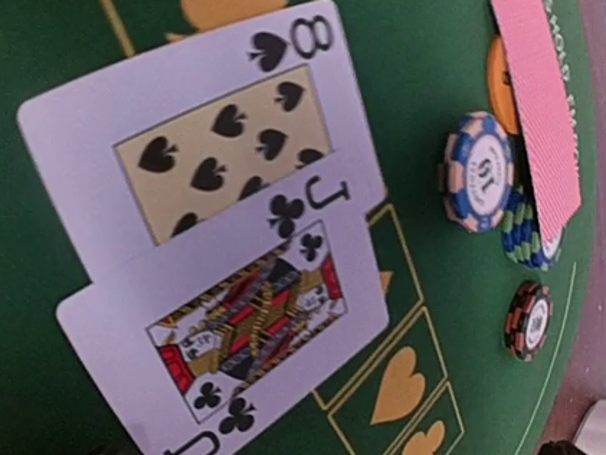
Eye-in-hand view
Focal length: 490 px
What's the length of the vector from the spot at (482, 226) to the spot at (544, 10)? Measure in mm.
140 mm
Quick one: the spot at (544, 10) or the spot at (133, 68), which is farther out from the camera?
the spot at (544, 10)
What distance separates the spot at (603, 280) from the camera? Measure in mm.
355 mm
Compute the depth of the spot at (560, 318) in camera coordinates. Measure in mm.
280 mm
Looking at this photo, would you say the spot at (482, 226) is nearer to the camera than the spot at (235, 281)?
no
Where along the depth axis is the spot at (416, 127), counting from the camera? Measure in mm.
157 mm
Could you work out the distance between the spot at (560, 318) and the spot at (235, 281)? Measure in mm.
247 mm
